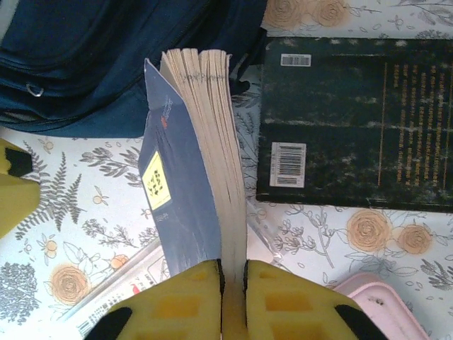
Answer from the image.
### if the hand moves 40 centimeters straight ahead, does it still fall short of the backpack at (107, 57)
nope

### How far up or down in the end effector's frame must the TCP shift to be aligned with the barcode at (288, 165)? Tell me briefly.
Move 2.6 centimeters down.

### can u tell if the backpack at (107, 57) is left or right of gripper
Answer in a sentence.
To reach the backpack at (107, 57), the hand has to go left.

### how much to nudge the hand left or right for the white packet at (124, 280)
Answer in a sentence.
The lateral offset of the white packet at (124, 280) from the gripper fingertips is 10.0 centimeters to the left.

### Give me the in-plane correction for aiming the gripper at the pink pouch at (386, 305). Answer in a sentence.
Lining the jaws up with the pink pouch at (386, 305) requires a translation of 12.6 centimeters to the right and 12.0 centimeters down.

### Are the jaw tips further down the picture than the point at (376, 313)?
Nope.

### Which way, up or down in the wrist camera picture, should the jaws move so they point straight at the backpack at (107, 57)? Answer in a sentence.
Aiming the end effector at the backpack at (107, 57) requires, in the camera image, a move up.

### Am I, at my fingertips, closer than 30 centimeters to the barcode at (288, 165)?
yep

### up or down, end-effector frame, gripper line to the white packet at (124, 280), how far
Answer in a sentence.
To line the gripper up with the white packet at (124, 280) in its own frame, it must move 13.5 centimeters down.

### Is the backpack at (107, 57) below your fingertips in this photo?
Nope.

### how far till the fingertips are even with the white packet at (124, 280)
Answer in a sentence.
The forward distance from the fingertips along the gripper's pointing direction to the white packet at (124, 280) is 12.5 centimeters.

